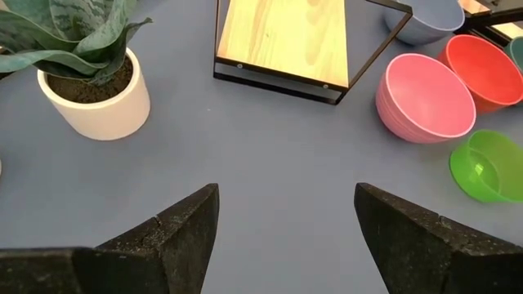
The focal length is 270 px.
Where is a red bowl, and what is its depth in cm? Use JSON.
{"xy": [485, 69], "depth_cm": 49.1}
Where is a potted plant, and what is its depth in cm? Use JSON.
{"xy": [102, 82], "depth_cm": 26.1}
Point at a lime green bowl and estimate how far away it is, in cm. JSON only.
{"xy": [487, 158], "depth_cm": 44.9}
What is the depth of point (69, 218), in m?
0.273
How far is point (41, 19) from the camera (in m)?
0.208
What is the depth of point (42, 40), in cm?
20.3
